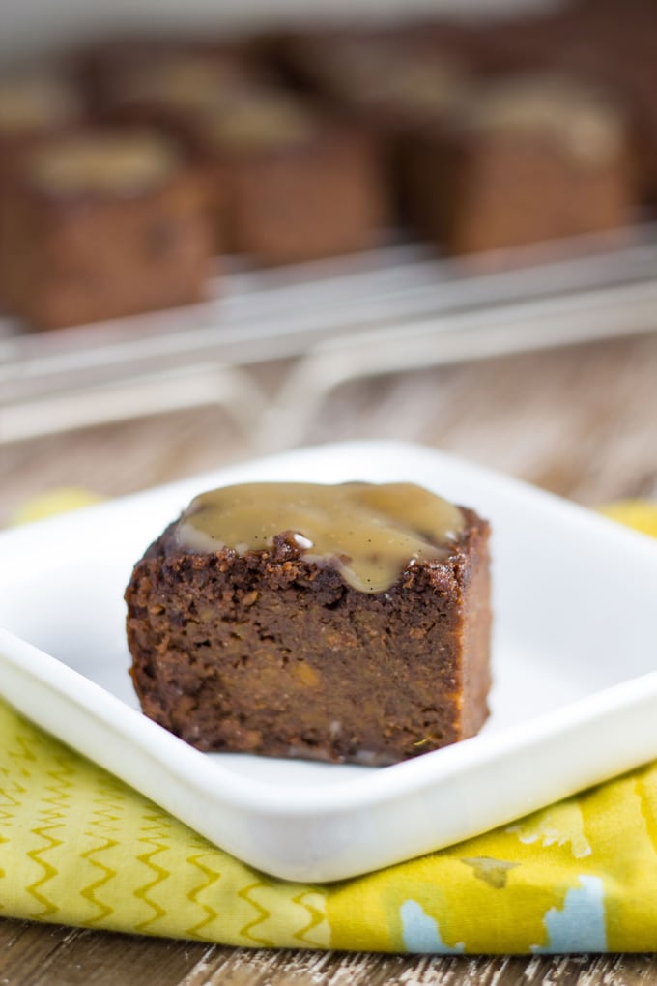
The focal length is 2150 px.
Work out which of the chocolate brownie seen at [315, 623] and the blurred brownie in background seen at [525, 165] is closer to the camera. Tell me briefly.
The chocolate brownie.
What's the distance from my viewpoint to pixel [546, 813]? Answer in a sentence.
I'd estimate 32.0 centimetres.
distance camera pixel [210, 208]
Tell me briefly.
54.0 centimetres from the camera.
